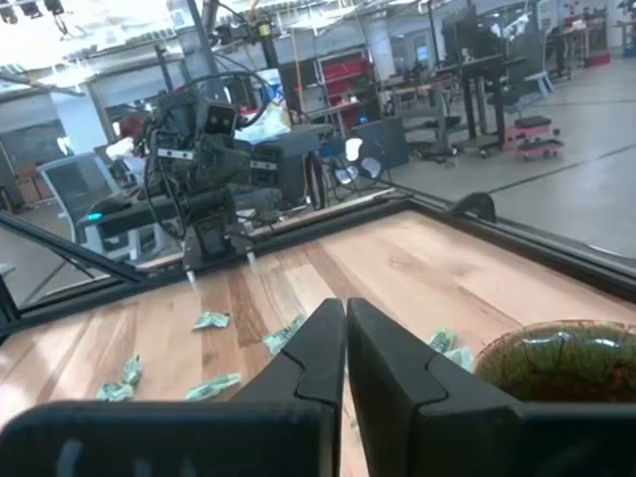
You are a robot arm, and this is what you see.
Is the surface at (587, 35) more distant from the camera than 5.8m? -> No.
What's the spatial distance between the surface at (397, 136) and the surface at (315, 25)? -> 1.11m.
Work out how far the surface at (144, 221) is from the surface at (171, 146). -> 0.73m.
Camera distance of the surface at (315, 25)? -> 3.37m.
What distance separates the surface at (501, 413) from the surface at (77, 129)? -> 3.56m.
From this vantage point, how far off is the surface at (171, 146)? -> 0.56m.
